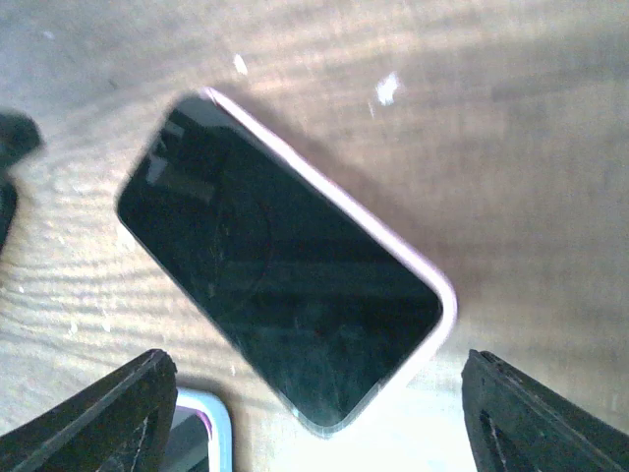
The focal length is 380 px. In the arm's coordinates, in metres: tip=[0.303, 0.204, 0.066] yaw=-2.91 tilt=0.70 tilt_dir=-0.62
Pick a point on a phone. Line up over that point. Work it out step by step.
Phone: at (330, 305)
Going straight down, the gripper lands at: (376, 343)
Error right in the image ≈ -0.018 m
Error up in the image ≈ 0.012 m
Image right, in the arm's axes = (cos(yaw), sin(yaw)) = (cos(-2.91), sin(-2.91)) = (-0.973, -0.230)
Image up, in the arm's axes = (-sin(yaw), cos(yaw)) = (0.230, -0.973)
Move = error right × image right + error up × image up = -0.018 × (-0.973, -0.230) + 0.012 × (0.230, -0.973) = (0.020, -0.008) m
Goal = tip + move = (0.303, 0.204) + (0.020, -0.008) = (0.323, 0.196) m
Length of the move = √(0.020² + (-0.008)²) = 0.022 m
Already lined up (within 0.02 m)? 0.022 ≥ 0.02, so no
